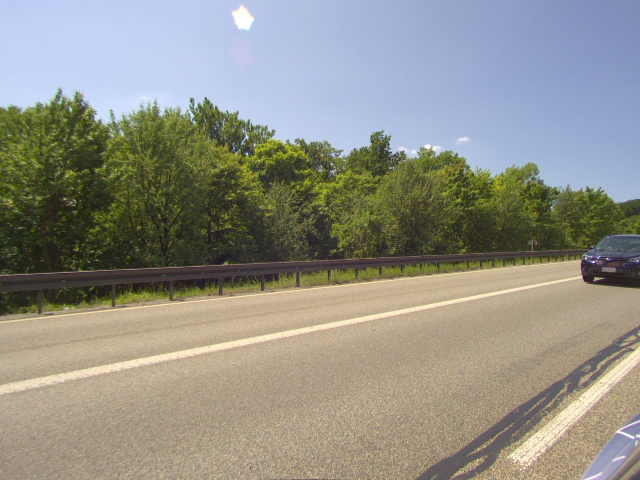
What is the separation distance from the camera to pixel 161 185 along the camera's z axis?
14.5 m

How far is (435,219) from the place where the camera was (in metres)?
24.3

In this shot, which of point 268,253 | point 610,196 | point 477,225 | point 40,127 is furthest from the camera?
point 610,196

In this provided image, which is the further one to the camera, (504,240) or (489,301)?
(504,240)

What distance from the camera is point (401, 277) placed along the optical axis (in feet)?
46.7

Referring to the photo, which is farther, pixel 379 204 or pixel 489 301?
pixel 379 204

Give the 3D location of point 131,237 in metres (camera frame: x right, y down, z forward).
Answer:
(-7.11, -0.09, 14.85)

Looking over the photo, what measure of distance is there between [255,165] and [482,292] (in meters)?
19.6

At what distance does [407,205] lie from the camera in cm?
2583

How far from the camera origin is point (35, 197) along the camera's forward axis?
11.3 meters

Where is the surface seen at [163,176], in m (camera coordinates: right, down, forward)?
(-5.91, -2.32, 14.89)

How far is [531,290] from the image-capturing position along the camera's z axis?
11482 mm

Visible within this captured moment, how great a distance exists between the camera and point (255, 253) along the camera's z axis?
21.8 meters

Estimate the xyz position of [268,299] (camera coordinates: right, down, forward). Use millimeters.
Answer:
(-1196, 1324, 9141)

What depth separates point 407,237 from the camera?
79.6 feet

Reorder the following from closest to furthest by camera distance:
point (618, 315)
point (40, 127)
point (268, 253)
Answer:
point (618, 315) < point (40, 127) < point (268, 253)

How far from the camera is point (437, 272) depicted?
55.8 feet

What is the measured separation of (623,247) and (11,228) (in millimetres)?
20258

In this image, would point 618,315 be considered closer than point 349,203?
Yes

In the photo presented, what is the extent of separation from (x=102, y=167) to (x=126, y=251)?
121 inches

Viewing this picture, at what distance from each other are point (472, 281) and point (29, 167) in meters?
14.7

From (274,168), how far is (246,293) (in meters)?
17.5

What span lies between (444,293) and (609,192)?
6204cm
